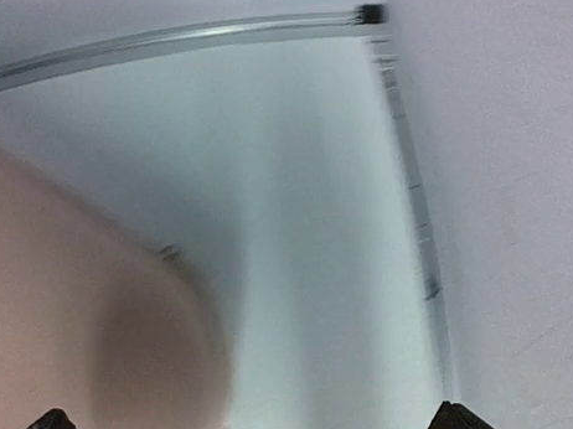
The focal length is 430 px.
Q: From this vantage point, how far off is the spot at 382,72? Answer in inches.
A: I'd say 17.7 in.
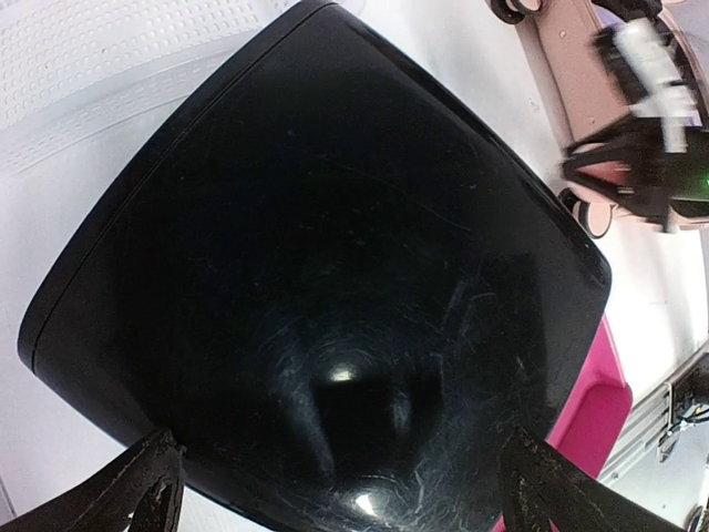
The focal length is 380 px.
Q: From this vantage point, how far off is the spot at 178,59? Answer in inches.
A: I'd say 10.9 in.
